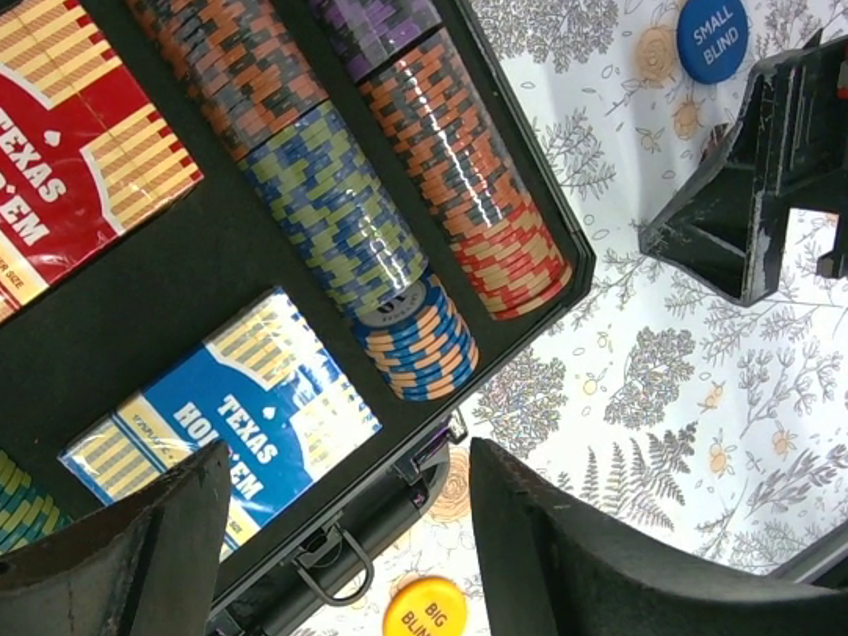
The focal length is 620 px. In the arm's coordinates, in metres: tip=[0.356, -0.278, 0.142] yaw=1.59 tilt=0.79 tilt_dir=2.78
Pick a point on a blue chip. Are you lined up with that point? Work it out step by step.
Blue chip: at (713, 30)
Going straight down, the gripper lands at: (280, 407)
Error right in the picture ≈ 0.254 m
Error up in the picture ≈ 0.177 m
Picture right, in the arm's axes = (cos(yaw), sin(yaw)) = (cos(1.59), sin(1.59)) = (-0.019, 1.000)
Picture up, in the arm's axes = (-sin(yaw), cos(yaw)) = (-1.000, -0.019)
Move = error right * picture right + error up * picture up = 0.254 * (-0.019, 1.000) + 0.177 * (-1.000, -0.019) = (-0.182, 0.251) m
New position = tip + move = (0.356, -0.278) + (-0.182, 0.251) = (0.174, -0.027) m
Distance to move = sqrt((-0.182)^2 + 0.251^2) = 0.310 m
Lined up (within 0.02 m)? 0.310 >= 0.02, so no
